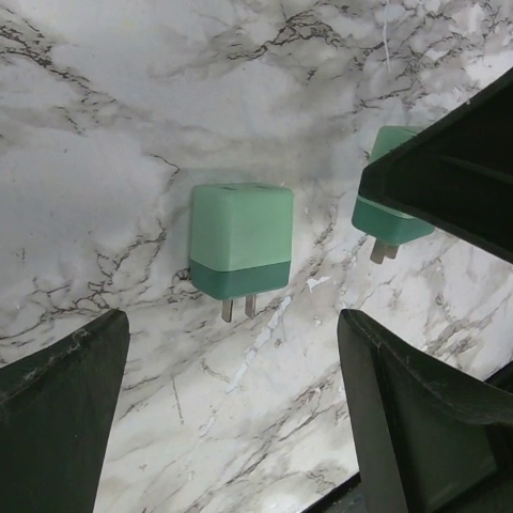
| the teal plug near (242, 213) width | 4.4cm |
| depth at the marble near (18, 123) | 15.2cm |
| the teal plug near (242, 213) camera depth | 18.7cm |
